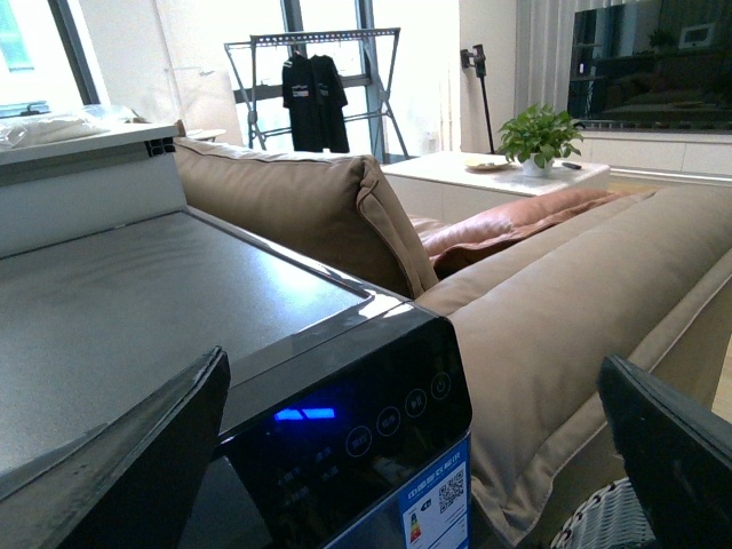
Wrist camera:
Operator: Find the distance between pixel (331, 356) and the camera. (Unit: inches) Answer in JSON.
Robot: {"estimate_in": 10.3}
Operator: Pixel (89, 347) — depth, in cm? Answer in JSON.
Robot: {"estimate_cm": 31.1}
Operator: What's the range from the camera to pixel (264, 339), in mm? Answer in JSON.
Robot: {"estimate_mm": 297}
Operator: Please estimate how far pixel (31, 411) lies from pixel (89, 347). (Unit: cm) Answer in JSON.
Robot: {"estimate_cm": 6.7}
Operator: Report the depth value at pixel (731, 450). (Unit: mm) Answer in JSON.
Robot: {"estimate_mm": 69}
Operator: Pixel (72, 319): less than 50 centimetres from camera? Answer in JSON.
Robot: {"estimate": true}
